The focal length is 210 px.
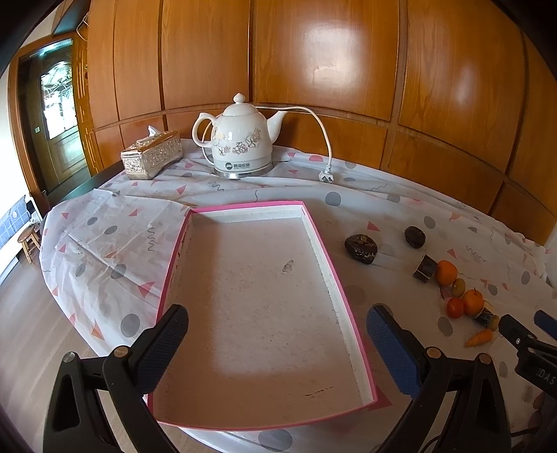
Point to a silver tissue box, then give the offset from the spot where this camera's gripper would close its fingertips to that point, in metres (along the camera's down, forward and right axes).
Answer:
(152,159), offset (-0.266, 0.357, -0.345)

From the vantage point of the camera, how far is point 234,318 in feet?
0.706

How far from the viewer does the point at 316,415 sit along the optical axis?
139 millimetres

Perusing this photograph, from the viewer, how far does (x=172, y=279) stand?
22.8 cm

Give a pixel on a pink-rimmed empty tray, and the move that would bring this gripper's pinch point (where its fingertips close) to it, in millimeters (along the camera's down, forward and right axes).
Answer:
(314,237), offset (-42, 154, 51)

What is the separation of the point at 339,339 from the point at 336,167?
0.437 meters

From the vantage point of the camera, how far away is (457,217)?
35.0 cm

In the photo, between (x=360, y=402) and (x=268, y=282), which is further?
(x=268, y=282)

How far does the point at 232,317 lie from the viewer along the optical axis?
216 millimetres

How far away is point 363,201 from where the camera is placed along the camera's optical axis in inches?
15.22

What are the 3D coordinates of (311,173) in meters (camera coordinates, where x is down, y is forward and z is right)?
(-0.168, 0.498, 0.085)

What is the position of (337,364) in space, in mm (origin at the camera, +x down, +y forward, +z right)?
(117, 176, 58)

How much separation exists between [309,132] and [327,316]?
1.548 feet

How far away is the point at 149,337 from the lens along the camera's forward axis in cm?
7.2

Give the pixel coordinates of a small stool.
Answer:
[28,240]

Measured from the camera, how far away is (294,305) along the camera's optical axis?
0.229m

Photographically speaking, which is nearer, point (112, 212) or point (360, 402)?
point (360, 402)

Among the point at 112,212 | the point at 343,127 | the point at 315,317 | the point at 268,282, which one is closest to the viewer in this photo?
the point at 315,317

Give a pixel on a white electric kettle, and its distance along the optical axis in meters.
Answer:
[240, 139], 0.420 meters

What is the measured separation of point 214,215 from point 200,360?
22.4 centimetres

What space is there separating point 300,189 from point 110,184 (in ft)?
1.930
